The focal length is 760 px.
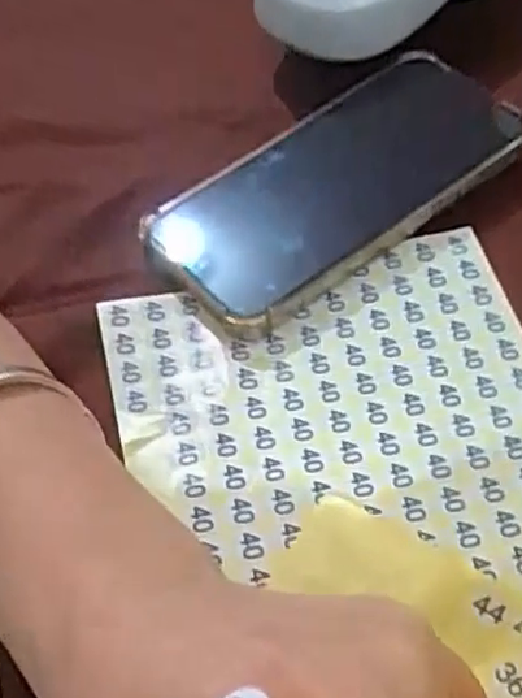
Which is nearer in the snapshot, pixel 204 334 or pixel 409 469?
pixel 409 469

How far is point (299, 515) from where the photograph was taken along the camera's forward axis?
0.24 metres

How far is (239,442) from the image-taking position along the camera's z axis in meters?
0.27

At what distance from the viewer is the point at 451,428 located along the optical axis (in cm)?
26.7

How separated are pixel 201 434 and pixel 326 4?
0.701ft

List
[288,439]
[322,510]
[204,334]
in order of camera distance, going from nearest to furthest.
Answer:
[322,510], [288,439], [204,334]

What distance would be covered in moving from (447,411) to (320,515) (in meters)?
0.06

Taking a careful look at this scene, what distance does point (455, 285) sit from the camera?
12.28 inches

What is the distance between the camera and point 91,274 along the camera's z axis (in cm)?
32.7

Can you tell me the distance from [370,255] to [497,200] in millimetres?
67

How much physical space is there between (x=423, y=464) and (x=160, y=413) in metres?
0.10

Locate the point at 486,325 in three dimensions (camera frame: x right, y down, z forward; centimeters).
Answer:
(8.7, -0.7, 29.8)

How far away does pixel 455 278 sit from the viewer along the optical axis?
31.3 cm

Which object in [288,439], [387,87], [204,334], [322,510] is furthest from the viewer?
[387,87]

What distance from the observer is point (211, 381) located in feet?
0.94

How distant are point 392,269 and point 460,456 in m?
0.09

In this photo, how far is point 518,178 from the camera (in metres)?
0.35

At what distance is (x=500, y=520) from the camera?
0.24 m

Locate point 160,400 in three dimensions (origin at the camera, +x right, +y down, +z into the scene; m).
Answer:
(-0.036, 0.020, 0.282)

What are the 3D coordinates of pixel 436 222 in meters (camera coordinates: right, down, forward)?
(0.072, -0.048, 0.326)

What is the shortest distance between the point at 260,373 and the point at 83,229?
4.34 inches

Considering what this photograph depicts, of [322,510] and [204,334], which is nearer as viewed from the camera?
[322,510]

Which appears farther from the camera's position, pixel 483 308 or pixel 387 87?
pixel 387 87
